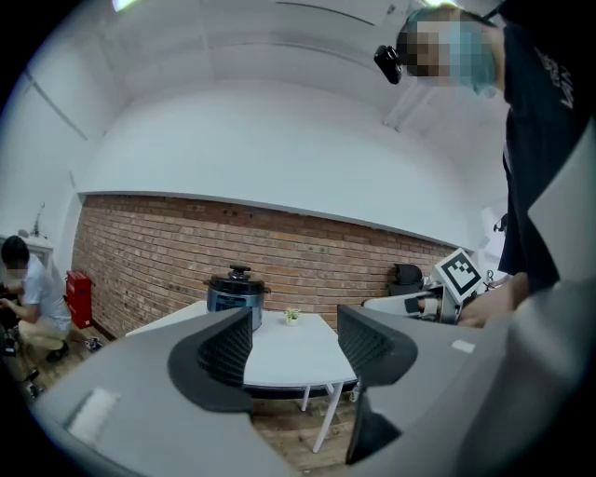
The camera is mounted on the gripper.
Question: quick q: point (x=187, y=132) under 50 cm from the cam?
Answer: No.

Question: So is the cooker near (x=236, y=293) further from the camera than 99 cm, would you say?
Answer: No.

Question: quick q: point (x=261, y=333) under 100 cm from the cam?
Answer: Yes.

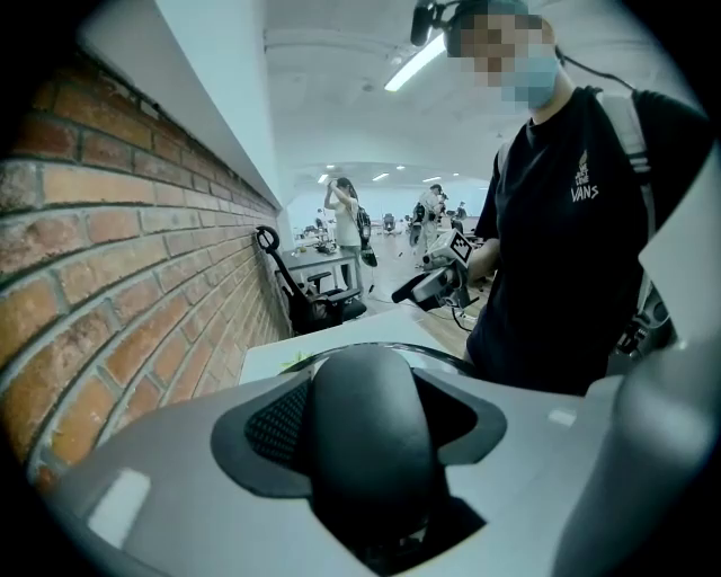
Question: quick q: point (x=268, y=265) under 200 cm from the cam?
Answer: Yes.

Question: So is the black lid handle near (x=366, y=441) further from the camera than 10 cm, would you say?
Answer: No.

Question: quick q: point (x=460, y=299) under 14 cm from the cam?
Answer: No.

